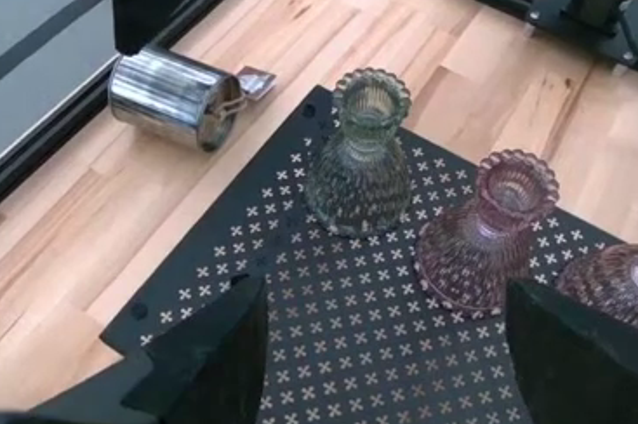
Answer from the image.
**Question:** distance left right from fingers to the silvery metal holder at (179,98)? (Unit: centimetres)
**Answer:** Left: 14.8 cm.

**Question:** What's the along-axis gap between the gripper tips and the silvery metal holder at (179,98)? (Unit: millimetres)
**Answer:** 384 mm.

